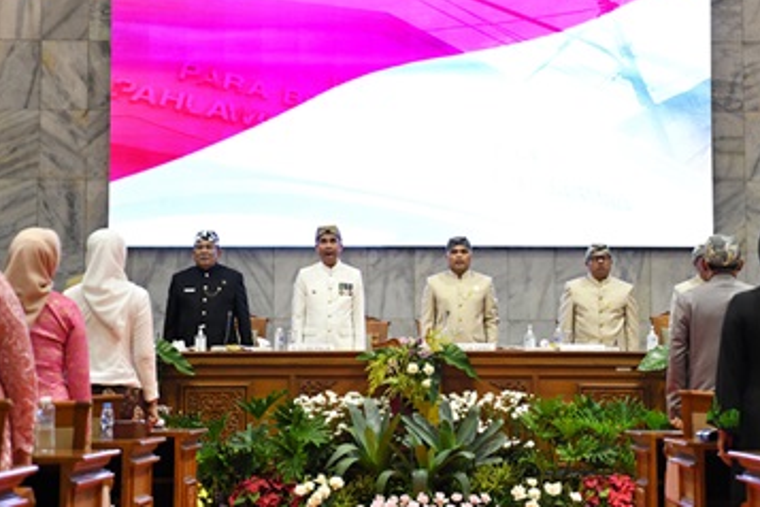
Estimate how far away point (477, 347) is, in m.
11.406
